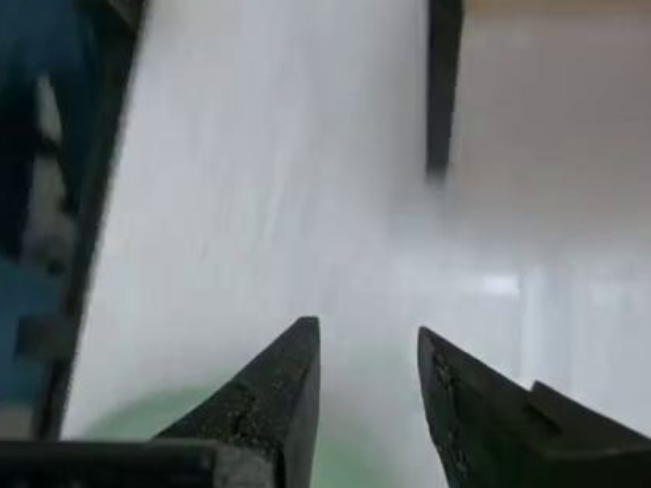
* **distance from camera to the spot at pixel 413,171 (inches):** 11.2
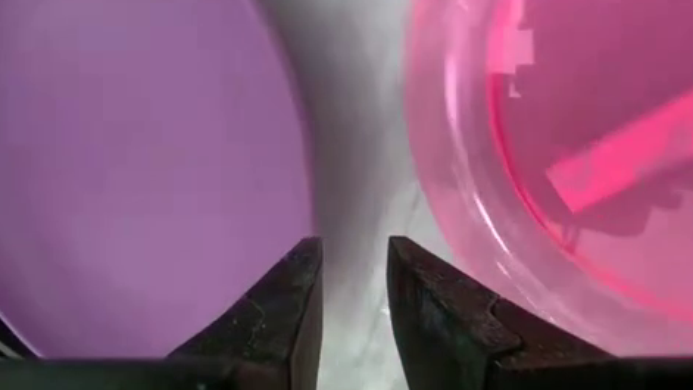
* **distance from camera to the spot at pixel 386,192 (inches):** 5.9
